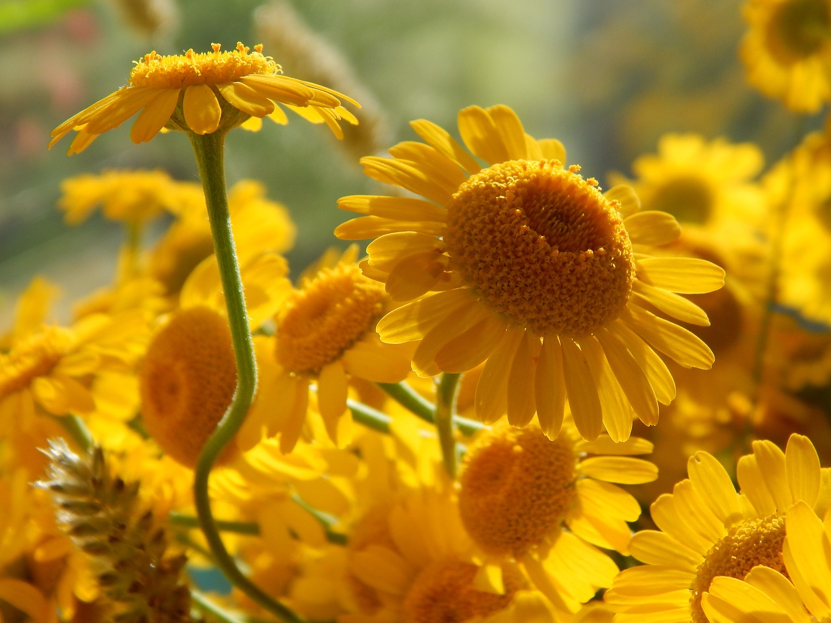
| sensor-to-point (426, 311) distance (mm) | 93 |
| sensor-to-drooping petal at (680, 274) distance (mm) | 99 |
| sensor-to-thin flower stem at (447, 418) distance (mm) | 103 |
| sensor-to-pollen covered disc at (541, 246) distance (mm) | 93 |
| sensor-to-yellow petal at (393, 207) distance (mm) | 95 |
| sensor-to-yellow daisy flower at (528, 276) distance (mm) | 93 |
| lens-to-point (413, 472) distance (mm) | 116 |
